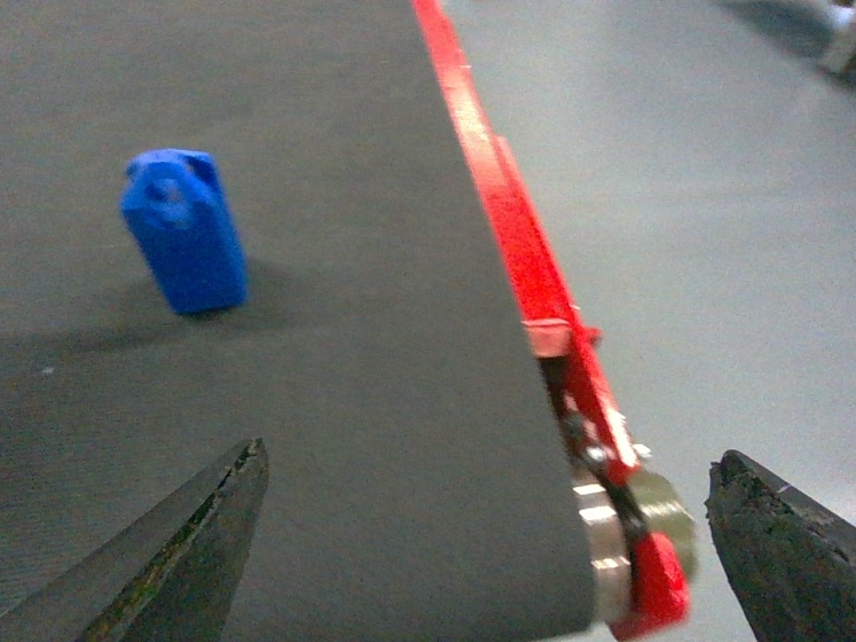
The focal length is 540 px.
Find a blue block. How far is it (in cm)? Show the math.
Position in the image: (174, 206)
Edge pixels: (138, 245), (228, 216)
Apparent size = √((228 − 138)² + (245 − 216)²) = 95 px
Physical size ≈ 5.0 cm
Depth = focal length × physical size ÷ apparent size = 540 × 5.0 ÷ 95 = 28.4 cm
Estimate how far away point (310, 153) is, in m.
0.447
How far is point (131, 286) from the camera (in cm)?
34.2
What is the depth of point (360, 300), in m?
0.345
